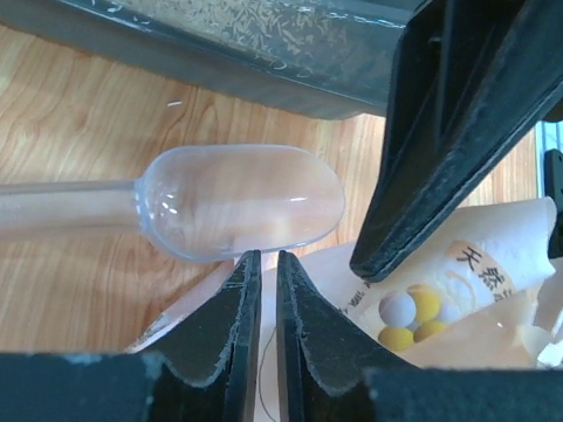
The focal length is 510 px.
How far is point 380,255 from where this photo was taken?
12.7 centimetres

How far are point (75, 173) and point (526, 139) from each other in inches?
18.26

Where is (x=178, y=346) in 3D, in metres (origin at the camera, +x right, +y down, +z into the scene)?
(-0.016, 0.021, 0.079)

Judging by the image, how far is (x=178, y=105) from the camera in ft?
1.00

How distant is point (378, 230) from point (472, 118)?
3.6 cm

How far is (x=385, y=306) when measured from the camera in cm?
13.2

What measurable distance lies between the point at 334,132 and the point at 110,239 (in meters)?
0.18

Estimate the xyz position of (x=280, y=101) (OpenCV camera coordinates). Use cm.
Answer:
(-0.1, -7.0, 32.2)

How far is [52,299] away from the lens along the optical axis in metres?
0.24

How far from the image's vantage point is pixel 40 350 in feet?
0.79

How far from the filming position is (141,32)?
226 mm

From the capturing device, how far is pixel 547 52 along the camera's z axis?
0.338ft

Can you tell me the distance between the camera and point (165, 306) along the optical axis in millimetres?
271

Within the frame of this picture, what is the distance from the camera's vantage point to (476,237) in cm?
13.3

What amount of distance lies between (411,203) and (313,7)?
0.15 meters

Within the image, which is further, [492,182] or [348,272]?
[492,182]

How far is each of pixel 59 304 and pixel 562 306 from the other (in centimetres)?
21.0

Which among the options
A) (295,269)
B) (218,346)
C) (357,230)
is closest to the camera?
(218,346)

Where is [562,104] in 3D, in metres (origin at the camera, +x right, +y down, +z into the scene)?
(0.088, -0.033, 0.159)

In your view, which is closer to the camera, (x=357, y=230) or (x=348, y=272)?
(x=348, y=272)

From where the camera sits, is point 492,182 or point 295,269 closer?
point 295,269

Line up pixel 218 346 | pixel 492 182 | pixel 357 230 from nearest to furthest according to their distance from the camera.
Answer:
pixel 218 346 → pixel 357 230 → pixel 492 182

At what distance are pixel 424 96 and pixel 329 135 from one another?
0.735 ft
